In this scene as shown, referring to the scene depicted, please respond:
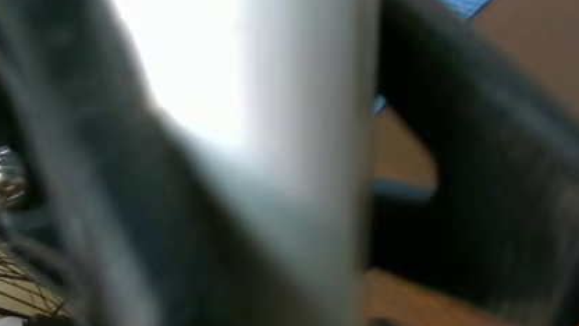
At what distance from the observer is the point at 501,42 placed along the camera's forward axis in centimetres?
45.4

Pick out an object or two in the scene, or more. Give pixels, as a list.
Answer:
- white shaft (244, 56)

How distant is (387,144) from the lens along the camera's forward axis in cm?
45.8

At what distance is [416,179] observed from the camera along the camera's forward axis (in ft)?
1.369

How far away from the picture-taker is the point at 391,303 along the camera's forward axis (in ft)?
1.242

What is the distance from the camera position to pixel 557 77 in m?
0.407

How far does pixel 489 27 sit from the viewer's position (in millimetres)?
470

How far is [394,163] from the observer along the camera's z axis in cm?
44.2
